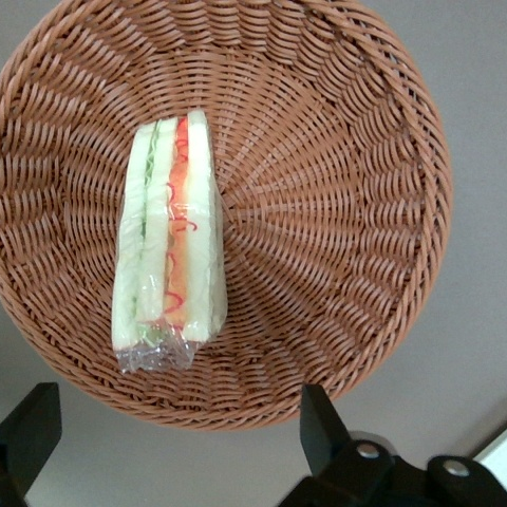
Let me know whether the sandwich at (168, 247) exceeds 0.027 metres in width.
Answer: Yes.
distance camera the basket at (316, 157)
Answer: About 0.272 metres.
